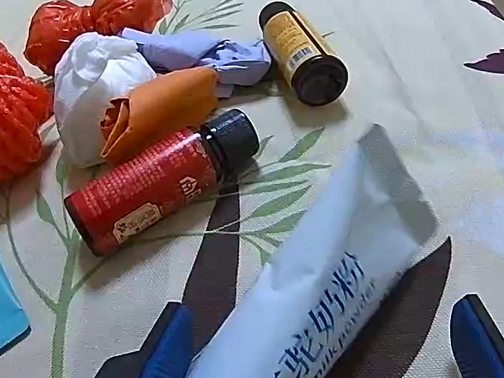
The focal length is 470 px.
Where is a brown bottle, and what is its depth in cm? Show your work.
Position in the image: (304, 55)
Edge pixels: (279, 70), (320, 37)
Span in the image = √((320 - 279)² + (70 - 37)²) = 53 px
Physical span ≈ 2.2 cm
Depth = focal length × physical span / span in the image = 470 × 2.2 / 53 = 19.5 cm
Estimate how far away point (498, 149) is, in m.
0.176
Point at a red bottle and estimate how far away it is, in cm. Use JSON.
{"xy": [156, 184], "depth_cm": 14.5}
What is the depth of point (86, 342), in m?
0.127
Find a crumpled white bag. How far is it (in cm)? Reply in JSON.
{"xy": [99, 93], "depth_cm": 15.7}
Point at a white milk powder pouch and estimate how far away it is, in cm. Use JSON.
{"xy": [308, 298], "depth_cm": 10.8}
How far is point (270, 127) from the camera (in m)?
0.186
